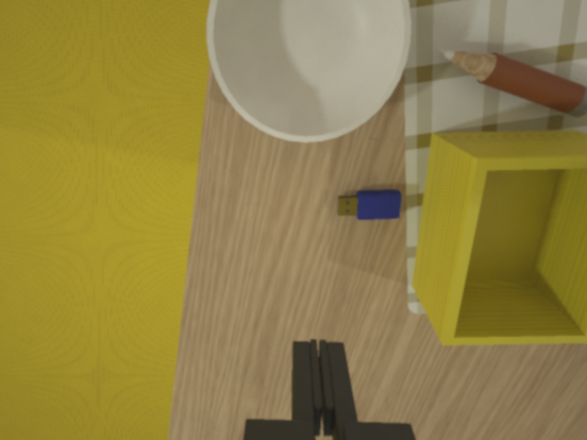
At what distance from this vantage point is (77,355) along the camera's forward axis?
1.262 metres

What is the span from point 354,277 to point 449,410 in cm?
15.8

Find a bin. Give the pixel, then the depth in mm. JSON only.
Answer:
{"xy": [521, 235], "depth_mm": 241}

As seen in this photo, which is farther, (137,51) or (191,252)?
(137,51)

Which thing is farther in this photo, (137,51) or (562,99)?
(137,51)

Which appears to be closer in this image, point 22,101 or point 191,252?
point 191,252

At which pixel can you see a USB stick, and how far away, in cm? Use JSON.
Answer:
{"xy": [371, 204], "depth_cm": 22.3}

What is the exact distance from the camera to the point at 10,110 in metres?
0.916

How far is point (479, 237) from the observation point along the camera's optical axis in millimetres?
241

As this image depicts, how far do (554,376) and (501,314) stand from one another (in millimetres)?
130

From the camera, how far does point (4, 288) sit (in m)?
1.144

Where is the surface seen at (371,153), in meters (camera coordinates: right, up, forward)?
(0.047, 0.040, 0.220)

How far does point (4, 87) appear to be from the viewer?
0.893 meters

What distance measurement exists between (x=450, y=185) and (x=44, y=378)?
1.580 m

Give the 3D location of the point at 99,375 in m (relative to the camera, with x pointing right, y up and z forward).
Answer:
(-0.680, -0.545, 1.302)

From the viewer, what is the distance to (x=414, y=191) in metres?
0.231

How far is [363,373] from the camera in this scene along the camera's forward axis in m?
0.295

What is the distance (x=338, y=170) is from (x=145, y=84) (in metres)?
0.834

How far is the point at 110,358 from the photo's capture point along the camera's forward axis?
126.9 centimetres

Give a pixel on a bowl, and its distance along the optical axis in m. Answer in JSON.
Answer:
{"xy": [308, 40], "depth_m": 0.190}

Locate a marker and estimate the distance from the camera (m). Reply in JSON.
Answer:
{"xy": [525, 82], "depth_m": 0.189}
